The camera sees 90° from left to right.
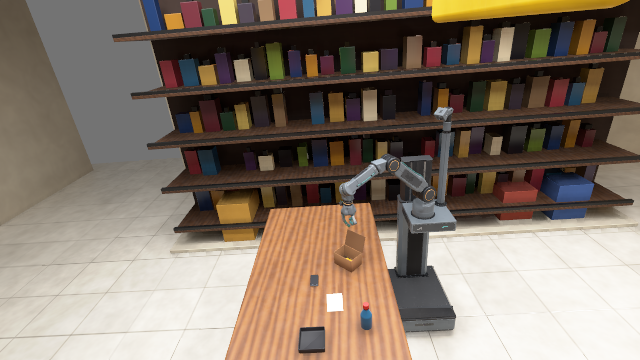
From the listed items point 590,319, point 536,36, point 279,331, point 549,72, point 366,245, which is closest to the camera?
point 279,331

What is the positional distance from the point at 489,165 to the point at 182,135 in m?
3.275

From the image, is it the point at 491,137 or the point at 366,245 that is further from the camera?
the point at 491,137

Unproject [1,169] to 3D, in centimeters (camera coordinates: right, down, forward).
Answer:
(-471.2, -15.5, 476.3)

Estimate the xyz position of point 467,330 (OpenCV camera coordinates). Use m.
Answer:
(1.143, 1.166, 2.495)

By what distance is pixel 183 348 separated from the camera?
2549 millimetres

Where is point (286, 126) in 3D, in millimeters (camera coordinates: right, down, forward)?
(-367, -587, 3531)

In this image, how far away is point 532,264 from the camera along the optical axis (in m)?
3.098

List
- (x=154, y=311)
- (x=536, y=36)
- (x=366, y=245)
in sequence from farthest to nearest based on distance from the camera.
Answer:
(x=536, y=36)
(x=154, y=311)
(x=366, y=245)

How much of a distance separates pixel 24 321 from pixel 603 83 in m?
6.321

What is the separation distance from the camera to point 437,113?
6.723 feet

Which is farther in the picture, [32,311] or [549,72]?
[549,72]

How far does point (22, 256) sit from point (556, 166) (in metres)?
6.144

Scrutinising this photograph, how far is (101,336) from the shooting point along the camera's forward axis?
2.721 m

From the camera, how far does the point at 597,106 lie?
3278 mm

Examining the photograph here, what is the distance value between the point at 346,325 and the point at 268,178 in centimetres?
211.8

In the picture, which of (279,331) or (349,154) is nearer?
(279,331)

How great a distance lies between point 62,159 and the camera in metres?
5.850

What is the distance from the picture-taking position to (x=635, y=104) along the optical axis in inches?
127.36

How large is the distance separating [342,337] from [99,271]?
10.420 ft

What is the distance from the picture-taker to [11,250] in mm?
4060

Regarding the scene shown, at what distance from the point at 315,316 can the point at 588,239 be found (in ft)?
10.707

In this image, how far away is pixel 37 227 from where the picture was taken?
455.6 centimetres
